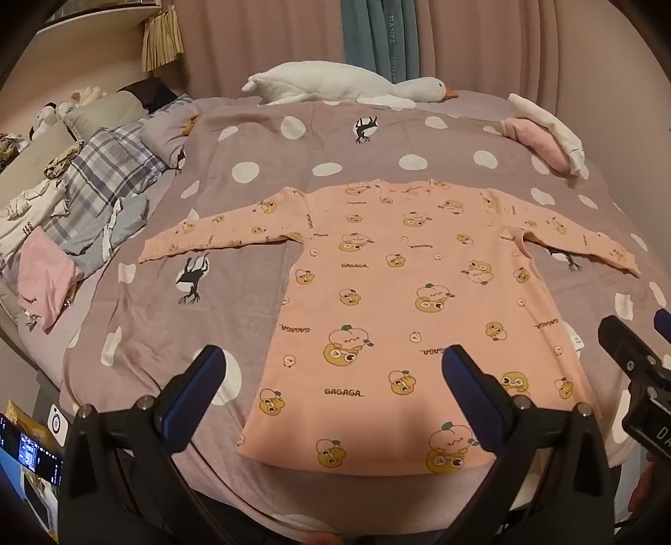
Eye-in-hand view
The point at (356, 356) and the peach shirt at (399, 302) sit about 0.082 m from each other.
The peach shirt at (399, 302) is at a depth of 0.286 m.
From the viewpoint of this photo, the point at (266, 252) is 0.374 m away.
In this image, the depth of the point at (210, 310) is roughly 0.302 m.
Measured from the camera, the point at (439, 116) is 0.613 m away.
The camera depth at the point at (243, 244) is 0.389 m.
Checking the point at (356, 356) against the point at (310, 189), the farther from the camera turns out to be the point at (310, 189).
The distance from the camera to the point at (270, 239) is 0.383 m.
